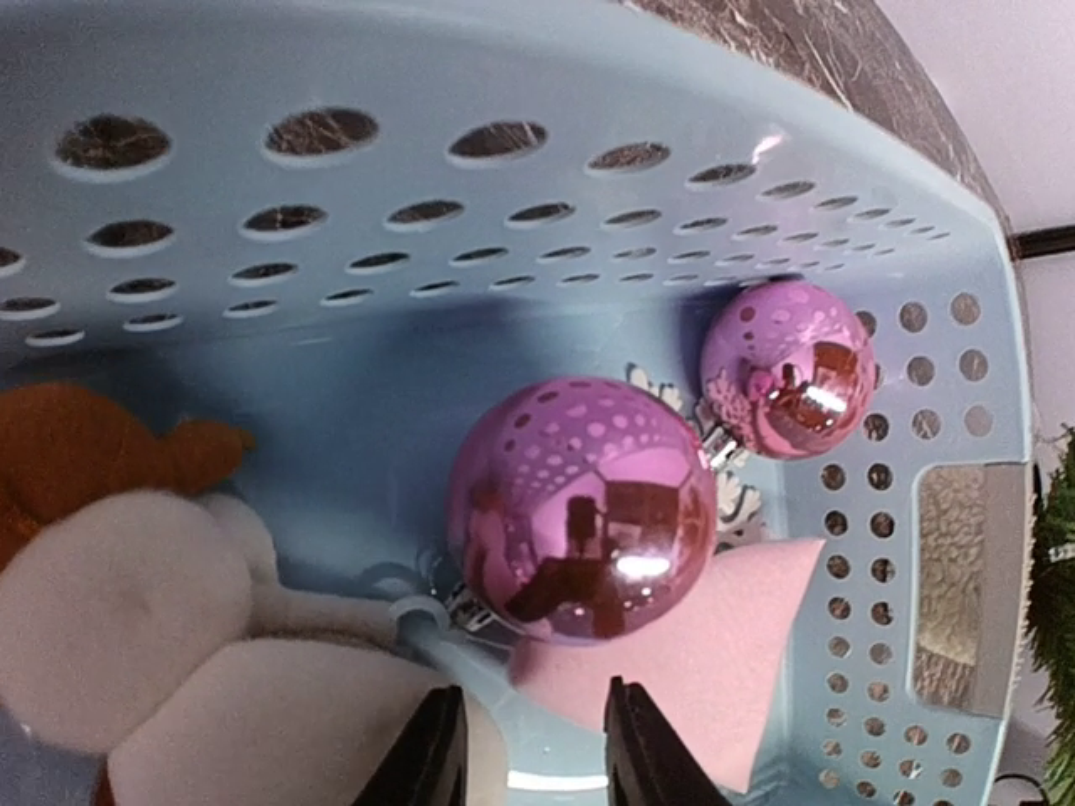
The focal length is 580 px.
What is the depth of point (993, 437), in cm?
11.6
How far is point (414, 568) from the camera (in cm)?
10.8
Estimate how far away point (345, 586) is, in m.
0.10
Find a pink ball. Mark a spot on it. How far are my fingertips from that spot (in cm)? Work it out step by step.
Where the fingertips would meet: at (537, 710), depth ≈ 9.2 cm
Pink ball: at (583, 487), depth ≈ 8.5 cm
Forward = object depth - fingertip depth = 8.5 - 9.2 = -0.7 cm
Right of the fingertips ≈ 0.7 cm
Down from the fingertips ≈ -4.2 cm
Total distance = √(forward² + right² + down²) = √((-0.7)² + 0.7² + (-4.2)²) = 4.3 cm
